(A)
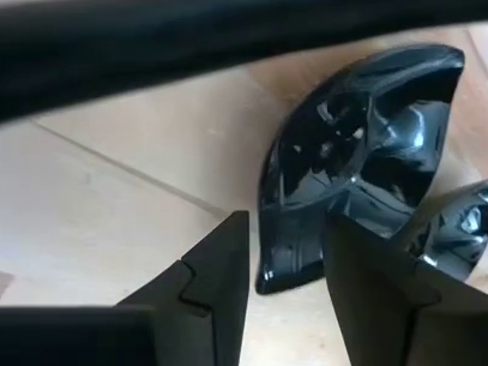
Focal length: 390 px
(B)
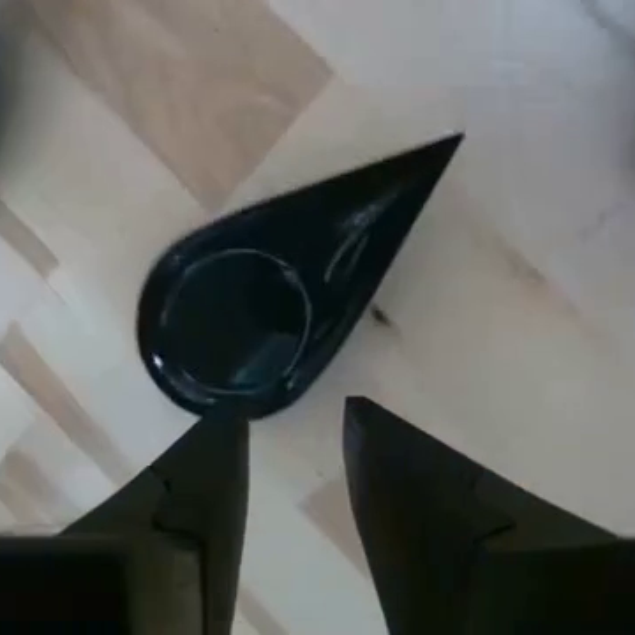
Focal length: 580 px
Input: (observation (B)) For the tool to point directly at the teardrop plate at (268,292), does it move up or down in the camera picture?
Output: up
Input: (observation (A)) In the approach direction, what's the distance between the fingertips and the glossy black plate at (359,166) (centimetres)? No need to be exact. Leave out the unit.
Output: 3
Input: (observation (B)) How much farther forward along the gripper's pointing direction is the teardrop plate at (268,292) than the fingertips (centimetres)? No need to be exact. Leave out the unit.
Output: 4
